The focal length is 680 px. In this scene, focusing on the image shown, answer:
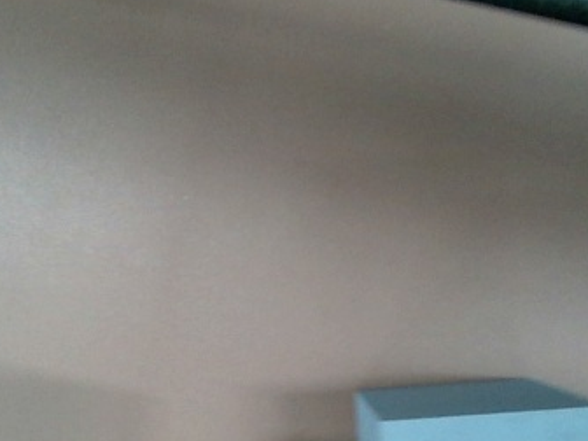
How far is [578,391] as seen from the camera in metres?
0.34

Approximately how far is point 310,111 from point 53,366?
18.5 centimetres

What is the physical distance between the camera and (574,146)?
1.164ft

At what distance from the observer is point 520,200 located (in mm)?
351

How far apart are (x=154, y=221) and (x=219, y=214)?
3.3 cm

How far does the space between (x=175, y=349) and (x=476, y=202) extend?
6.69 inches

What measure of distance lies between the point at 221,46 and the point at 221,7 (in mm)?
20

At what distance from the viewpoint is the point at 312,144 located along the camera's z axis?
348 mm

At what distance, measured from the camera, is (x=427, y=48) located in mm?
355

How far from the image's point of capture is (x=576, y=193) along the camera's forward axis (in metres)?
0.35

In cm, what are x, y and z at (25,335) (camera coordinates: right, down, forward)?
(-13.8, 5.9, 33.4)

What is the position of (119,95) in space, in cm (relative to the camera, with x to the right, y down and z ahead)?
(-8.9, -6.4, 34.5)

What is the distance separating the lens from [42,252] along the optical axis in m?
0.34

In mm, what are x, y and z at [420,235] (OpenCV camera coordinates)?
(64, 8, 348)

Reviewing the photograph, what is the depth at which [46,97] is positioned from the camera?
34.4 centimetres

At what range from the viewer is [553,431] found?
0.27 meters

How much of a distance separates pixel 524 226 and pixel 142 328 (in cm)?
20.0

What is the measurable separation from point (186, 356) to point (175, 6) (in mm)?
179
